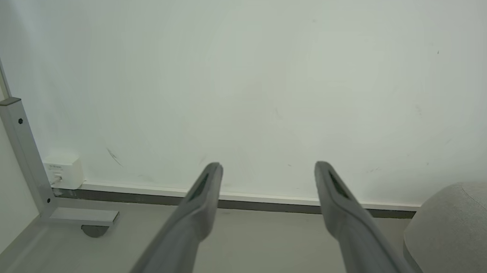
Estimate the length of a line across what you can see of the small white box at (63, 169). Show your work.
Real size ~ 10.2 cm
Edge pixels: (60, 155), (67, 188)
Size in the image = sqrt((67 - 60)**2 + (188 - 155)**2) = 34 px
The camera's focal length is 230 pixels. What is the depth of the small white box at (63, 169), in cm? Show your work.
Depth = focal length * real size / size in the image = 230 * 10.2 / 34 = 69.0 cm
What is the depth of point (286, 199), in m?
0.810
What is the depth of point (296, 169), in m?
0.763
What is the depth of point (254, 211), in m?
0.830
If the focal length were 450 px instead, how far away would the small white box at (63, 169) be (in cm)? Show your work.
Depth = focal length * real size / size in the image = 450 * 10.2 / 34 = 135.0 cm
